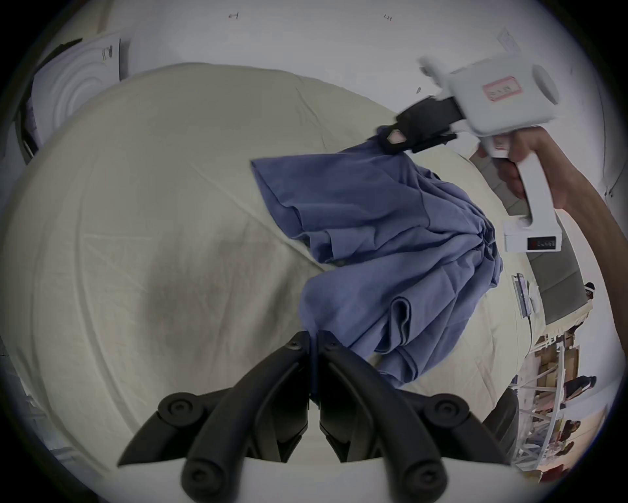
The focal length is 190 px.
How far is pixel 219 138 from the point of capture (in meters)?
0.209

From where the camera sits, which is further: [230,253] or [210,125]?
[210,125]

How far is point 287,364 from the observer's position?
0.231 ft

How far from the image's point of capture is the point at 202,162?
18.1 centimetres

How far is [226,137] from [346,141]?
0.209 metres

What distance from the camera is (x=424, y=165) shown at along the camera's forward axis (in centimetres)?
40.2

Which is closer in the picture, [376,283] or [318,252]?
[376,283]

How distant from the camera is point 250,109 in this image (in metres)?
0.274

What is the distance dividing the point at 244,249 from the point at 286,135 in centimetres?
20.6

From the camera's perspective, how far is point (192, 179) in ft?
0.550

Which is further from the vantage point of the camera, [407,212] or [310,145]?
[310,145]

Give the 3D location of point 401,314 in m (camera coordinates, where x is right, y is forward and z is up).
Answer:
(0.067, 0.128, -0.048)

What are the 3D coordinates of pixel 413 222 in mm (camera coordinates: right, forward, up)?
(96, 162, 29)

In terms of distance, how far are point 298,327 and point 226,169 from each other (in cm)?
18.5

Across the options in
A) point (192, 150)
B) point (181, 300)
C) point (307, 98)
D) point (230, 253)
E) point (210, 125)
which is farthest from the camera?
point (307, 98)

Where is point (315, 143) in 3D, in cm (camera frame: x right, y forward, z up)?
(0.2, 26.4, 17.2)

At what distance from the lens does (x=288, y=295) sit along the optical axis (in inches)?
5.83

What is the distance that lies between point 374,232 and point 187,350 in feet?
0.602

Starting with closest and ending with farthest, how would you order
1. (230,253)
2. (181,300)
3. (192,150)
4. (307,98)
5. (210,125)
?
(181,300) → (230,253) → (192,150) → (210,125) → (307,98)

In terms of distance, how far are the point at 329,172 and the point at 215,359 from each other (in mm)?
218

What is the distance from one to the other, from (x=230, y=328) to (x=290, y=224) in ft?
0.349

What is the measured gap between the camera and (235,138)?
217mm

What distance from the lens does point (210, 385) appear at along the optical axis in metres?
0.099
